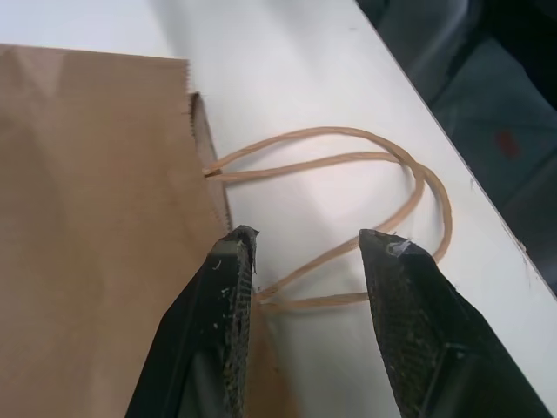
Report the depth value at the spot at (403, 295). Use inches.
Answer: 2.8
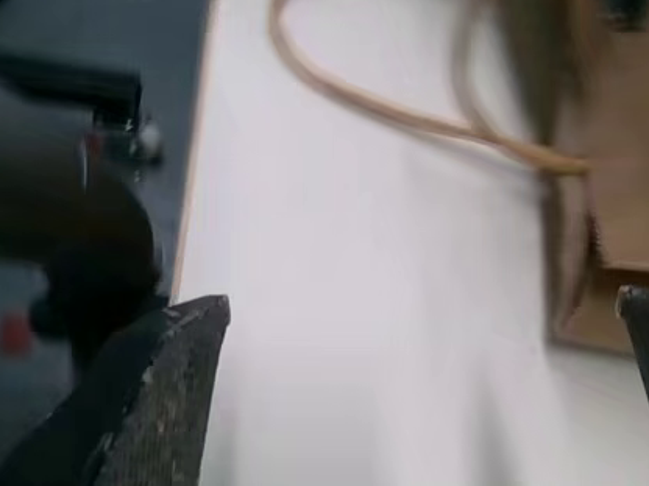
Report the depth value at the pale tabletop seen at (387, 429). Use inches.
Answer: 6.5
